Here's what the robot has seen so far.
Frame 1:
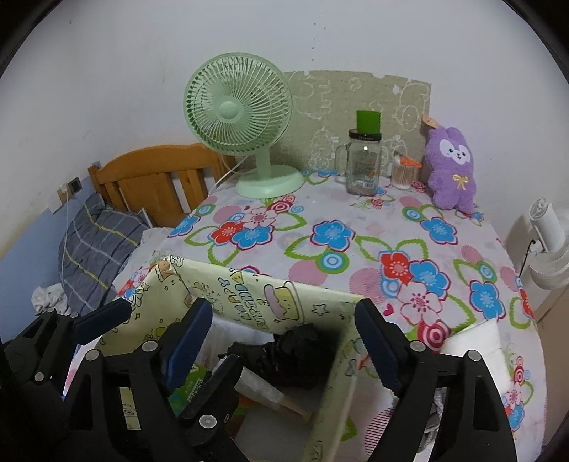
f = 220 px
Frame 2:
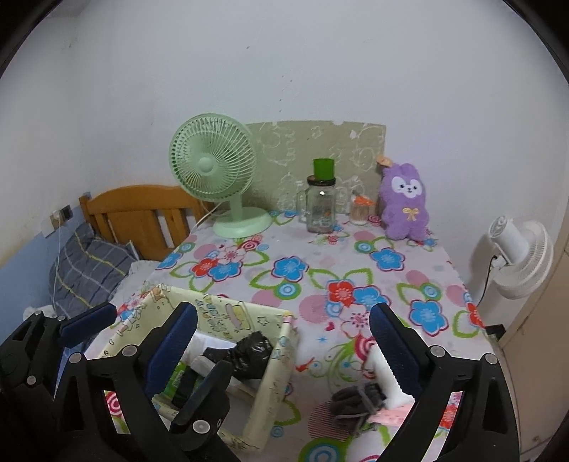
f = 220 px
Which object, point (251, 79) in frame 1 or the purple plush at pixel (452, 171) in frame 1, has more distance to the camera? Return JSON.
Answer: {"value": "purple plush at pixel (452, 171) in frame 1"}
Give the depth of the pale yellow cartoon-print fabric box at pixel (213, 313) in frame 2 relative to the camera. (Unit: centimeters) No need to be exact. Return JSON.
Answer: {"value_cm": 26}
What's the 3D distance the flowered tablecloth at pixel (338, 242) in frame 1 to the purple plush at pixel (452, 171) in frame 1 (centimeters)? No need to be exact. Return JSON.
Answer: {"value_cm": 33}
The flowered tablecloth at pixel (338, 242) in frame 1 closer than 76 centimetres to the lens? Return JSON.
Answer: {"value": true}
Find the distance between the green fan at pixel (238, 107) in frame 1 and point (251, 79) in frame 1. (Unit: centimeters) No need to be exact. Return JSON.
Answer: {"value_cm": 6}
